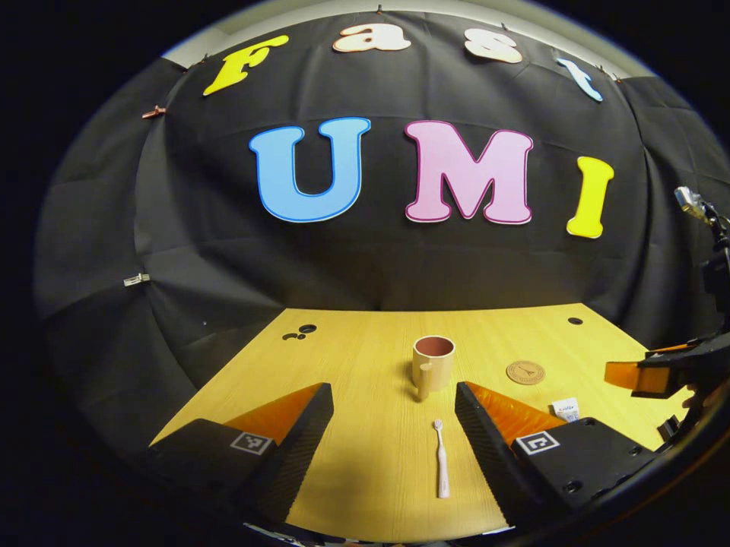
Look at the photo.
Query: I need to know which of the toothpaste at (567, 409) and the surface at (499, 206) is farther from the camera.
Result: The surface at (499, 206)
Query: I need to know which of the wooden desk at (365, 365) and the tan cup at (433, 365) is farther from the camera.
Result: The wooden desk
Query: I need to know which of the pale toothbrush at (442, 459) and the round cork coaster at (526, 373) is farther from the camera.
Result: The round cork coaster
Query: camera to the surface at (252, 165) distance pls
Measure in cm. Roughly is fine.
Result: 55 centimeters
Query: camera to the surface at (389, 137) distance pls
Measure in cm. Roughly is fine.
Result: 50 centimeters
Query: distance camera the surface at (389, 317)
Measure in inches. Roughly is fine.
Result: 29 inches
